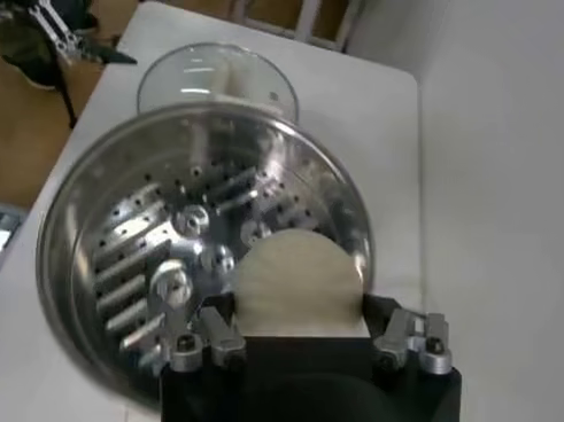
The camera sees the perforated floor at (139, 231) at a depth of 403 mm.
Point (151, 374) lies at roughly 344 mm from the camera.
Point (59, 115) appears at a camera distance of 1463 mm.
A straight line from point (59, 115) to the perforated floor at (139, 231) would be 1343 mm long.
